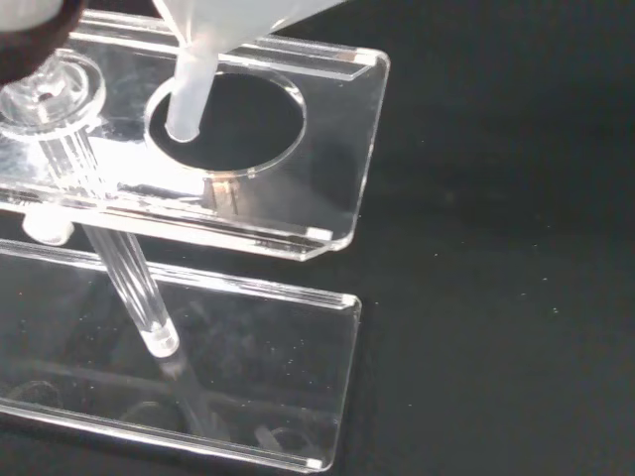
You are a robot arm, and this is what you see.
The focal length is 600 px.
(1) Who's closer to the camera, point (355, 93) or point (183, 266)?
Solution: Point (355, 93).
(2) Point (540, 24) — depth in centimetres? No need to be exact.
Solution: 49 centimeters.
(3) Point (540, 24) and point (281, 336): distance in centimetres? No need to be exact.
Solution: 34 centimeters.
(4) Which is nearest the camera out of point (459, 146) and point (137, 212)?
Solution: Point (137, 212).
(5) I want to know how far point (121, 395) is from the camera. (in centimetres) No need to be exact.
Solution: 31 centimeters.
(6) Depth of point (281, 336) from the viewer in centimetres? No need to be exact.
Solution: 33 centimeters.
